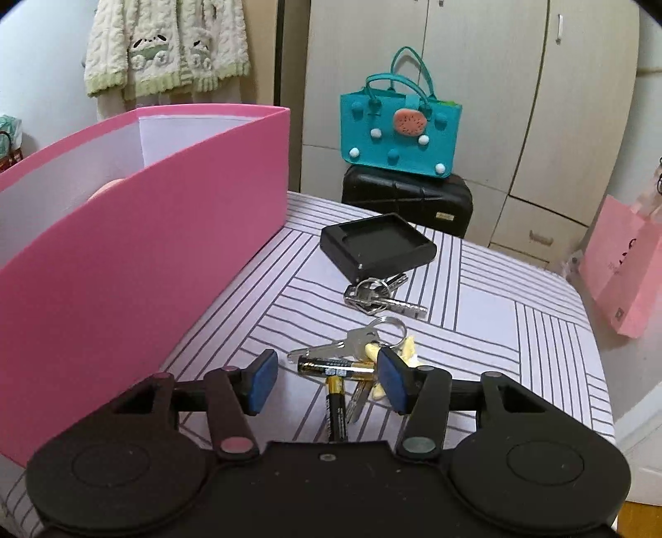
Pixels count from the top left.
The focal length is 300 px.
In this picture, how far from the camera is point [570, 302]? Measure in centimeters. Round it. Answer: 25 cm
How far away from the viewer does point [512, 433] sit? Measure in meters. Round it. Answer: 0.05 m
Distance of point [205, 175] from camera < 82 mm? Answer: no
